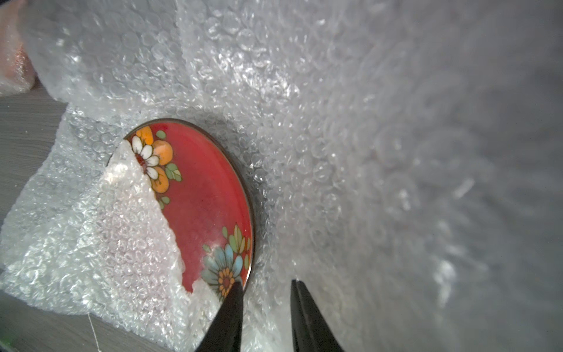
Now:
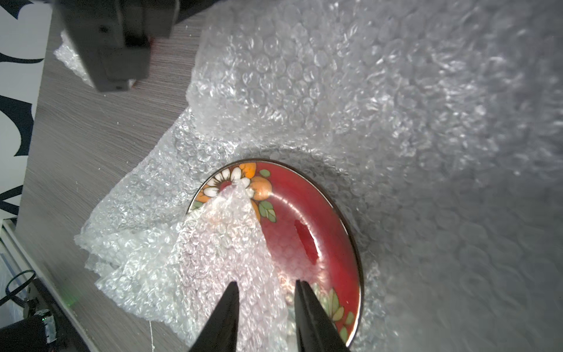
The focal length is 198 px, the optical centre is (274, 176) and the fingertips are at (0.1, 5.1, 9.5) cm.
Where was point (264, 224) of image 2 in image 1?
[173, 186]
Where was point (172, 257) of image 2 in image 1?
[82, 239]
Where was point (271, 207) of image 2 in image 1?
[175, 168]
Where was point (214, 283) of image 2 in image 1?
[127, 255]
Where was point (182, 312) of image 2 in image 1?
[103, 294]
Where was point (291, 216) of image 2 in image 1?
[192, 170]
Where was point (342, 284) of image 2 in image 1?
[241, 215]
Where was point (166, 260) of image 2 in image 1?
[76, 244]
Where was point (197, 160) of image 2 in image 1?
[103, 144]
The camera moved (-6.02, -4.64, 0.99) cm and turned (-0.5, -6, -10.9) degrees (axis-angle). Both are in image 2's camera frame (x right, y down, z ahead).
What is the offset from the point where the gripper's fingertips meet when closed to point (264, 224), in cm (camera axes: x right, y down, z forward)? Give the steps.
Same point in image 1: (173, 186)
Lens distortion: small
With the camera's turn undone = (173, 186) rotated by (0.5, 6, 10.9) degrees = (198, 167)
Parallax in x = 198 - 264 = -66 px
Pixels from centre = 198 - 274 = -76 px
Depth = (focal length * move right - pixels from centre * move ahead) / parallax = (198 * (-6.02) - (-76) * 0.99) / (-66) = (-1191.96 - (-75.24)) / (-66) = -1116.72 / (-66) = 16.9 cm
Right of the camera ≈ -0.9 cm
Down from the camera ≈ 3.8 cm
From the fingertips = (right, down, depth) - fingertips = (-0.9, 3.8, 16.9) - (0.1, 5.1, 9.5) = (-1.0, -1.3, 7.4) cm
Between the fingers? no
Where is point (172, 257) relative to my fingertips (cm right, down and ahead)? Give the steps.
Same point in image 1: (82, 239)
Lens distortion: small
With the camera's turn undone = (82, 239) rotated by (0.5, 6, 10.9) degrees = (112, 199)
Parallax in x = 112 - 172 = -60 px
Pixels from centre = 112 - 274 = -162 px
Depth = (focal length * move right - pixels from centre * move ahead) / parallax = (198 * (-6.02) - (-162) * 0.99) / (-60) = (-1191.96 - (-160.38)) / (-60) = -1031.58 / (-60) = 17.2 cm
Right of the camera ≈ -8.9 cm
Down from the camera ≈ 6.6 cm
From the fingertips = (right, down, depth) - fingertips = (-8.9, 6.6, 17.2) - (0.1, 5.1, 9.5) = (-9.0, 1.5, 7.7) cm
Between the fingers? no
